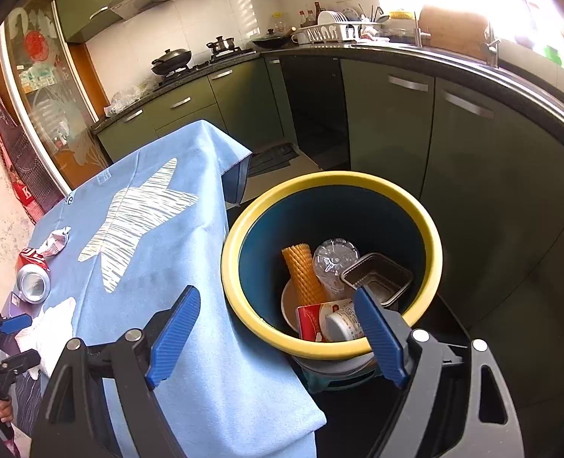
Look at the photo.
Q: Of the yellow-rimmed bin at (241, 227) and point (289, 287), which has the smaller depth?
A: the yellow-rimmed bin at (241, 227)
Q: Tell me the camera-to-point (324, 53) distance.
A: about 66.8 centimetres
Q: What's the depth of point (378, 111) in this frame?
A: about 60.5 centimetres
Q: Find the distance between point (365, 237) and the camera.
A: about 31.2 centimetres
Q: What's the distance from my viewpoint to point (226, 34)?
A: about 136.9 centimetres
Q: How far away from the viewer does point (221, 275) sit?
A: about 22.1 centimetres
